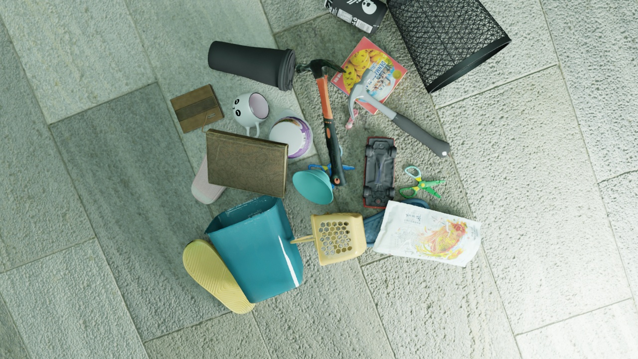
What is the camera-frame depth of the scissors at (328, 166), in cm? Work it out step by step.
Opposite edges: (308, 169), (342, 147)
Physical span across the view ~ 10.7 cm
Apparent span = sqrt((342 - 308)**2 + (169 - 147)**2) = 40 px
Focal length ~ 460 px
Depth = focal length * physical span / apparent span = 460 * 10.7 / 40 = 123.0 cm
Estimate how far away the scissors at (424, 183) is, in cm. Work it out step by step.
Opposite edges: (399, 192), (445, 181)
Physical span across the view ~ 12.6 cm
Apparent span = sqrt((445 - 399)**2 + (192 - 181)**2) = 47 px
Depth = focal length * physical span / apparent span = 460 * 12.6 / 47 = 123.3 cm
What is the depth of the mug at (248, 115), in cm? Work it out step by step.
Opposite edges: (255, 92), (255, 137)
Physical span across the view ~ 11.6 cm
Apparent span = 137 - 92 = 45 px
Depth = focal length * physical span / apparent span = 460 * 11.6 / 45 = 118.6 cm
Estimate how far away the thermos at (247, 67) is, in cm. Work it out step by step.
Opposite edges: (207, 61), (294, 70)
Physical span across the view ~ 22.4 cm
Apparent span = sqrt((294 - 207)**2 + (70 - 61)**2) = 87 px
Depth = focal length * physical span / apparent span = 460 * 22.4 / 87 = 118.4 cm
